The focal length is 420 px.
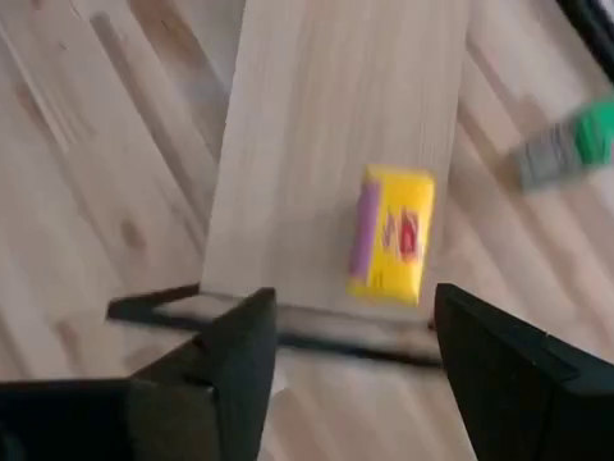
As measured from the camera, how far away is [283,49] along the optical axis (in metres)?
0.368

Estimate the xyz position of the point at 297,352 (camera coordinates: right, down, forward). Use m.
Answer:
(-0.009, 0.116, 0.393)

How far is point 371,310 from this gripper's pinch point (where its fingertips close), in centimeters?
24.6

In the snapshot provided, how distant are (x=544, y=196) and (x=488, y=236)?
65 mm

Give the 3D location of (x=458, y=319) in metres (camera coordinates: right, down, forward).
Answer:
(0.033, 0.019, 0.089)

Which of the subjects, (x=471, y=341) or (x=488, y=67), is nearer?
(x=471, y=341)

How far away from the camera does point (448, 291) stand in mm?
99

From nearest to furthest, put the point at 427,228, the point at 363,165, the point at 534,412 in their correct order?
the point at 534,412 < the point at 427,228 < the point at 363,165

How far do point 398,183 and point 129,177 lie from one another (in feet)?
0.991

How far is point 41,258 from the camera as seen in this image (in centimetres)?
42.5

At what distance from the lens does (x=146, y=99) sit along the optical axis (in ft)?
1.395

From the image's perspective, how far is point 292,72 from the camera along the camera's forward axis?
366 mm

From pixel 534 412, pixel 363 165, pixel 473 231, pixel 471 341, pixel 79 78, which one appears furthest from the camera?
pixel 79 78

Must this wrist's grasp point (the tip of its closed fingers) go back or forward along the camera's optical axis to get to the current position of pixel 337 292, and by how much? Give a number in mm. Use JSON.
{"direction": "forward", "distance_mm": 240}

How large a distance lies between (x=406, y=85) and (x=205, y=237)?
23.4cm

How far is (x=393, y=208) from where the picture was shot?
0.223m

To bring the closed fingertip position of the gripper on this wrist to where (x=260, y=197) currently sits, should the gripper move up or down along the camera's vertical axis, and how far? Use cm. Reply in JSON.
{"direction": "up", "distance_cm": 4.7}

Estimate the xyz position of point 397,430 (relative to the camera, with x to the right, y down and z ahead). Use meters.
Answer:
(0.084, 0.185, 0.379)

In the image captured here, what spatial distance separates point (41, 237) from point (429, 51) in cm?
41.4

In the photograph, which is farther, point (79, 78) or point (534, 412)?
point (79, 78)

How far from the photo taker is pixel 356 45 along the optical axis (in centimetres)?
36.3

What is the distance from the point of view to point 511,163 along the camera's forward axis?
38.6 centimetres

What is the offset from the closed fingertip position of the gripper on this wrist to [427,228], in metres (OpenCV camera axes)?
(0.051, -0.020, 0.113)

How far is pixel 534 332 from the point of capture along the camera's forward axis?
0.243 feet

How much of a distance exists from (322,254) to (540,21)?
0.310 metres

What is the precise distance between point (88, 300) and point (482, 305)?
16.44 inches

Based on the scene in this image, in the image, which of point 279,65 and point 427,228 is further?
point 279,65
